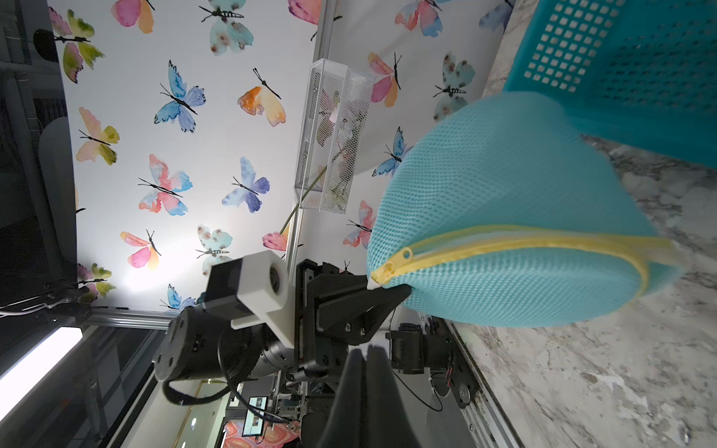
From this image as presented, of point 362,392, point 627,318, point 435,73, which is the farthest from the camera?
point 435,73

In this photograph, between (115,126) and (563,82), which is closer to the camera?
(563,82)

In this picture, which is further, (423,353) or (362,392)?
(423,353)

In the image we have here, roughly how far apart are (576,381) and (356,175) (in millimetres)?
575

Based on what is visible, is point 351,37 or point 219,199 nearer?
point 351,37

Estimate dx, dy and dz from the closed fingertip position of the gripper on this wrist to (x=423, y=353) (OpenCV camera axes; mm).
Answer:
(135, 213, 444)

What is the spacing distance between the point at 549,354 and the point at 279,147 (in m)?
0.67

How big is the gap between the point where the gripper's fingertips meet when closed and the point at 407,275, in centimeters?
8.3

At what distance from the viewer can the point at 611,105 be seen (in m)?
0.32

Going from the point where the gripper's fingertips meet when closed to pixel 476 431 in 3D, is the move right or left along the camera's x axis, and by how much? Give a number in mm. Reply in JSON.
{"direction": "right", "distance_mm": 28}

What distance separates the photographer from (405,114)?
66.0 cm

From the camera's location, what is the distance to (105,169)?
0.62 meters

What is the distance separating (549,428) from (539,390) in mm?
41

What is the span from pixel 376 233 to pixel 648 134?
0.765ft

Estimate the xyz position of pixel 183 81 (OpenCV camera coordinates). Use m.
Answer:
(-0.410, -0.304, 0.579)

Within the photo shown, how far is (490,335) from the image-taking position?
46.0 centimetres

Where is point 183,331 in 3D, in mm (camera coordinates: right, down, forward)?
(-144, 83, 204)

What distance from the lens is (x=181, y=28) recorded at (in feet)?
1.77

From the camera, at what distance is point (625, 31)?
315 mm

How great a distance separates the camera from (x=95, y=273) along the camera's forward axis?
2.274 ft

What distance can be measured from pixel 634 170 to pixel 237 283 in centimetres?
43.1

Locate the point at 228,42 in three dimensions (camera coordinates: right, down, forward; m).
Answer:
(-0.295, -0.374, 0.558)

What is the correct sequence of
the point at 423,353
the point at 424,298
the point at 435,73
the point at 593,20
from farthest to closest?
the point at 435,73
the point at 423,353
the point at 593,20
the point at 424,298

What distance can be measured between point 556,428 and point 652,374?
0.14 meters

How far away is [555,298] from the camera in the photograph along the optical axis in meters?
0.15

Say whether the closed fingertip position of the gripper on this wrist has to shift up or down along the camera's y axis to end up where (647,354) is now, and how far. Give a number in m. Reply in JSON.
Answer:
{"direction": "down", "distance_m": 0.079}

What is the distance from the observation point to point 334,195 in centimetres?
53.2
